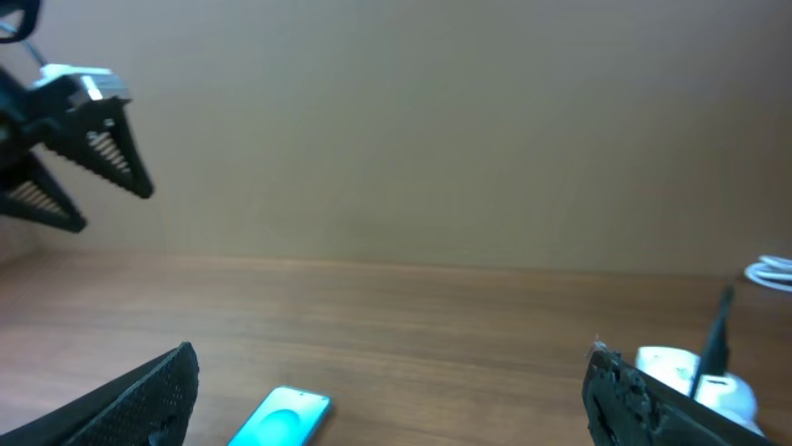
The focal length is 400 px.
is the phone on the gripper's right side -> No
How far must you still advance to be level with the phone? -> Something like 18.6 cm.
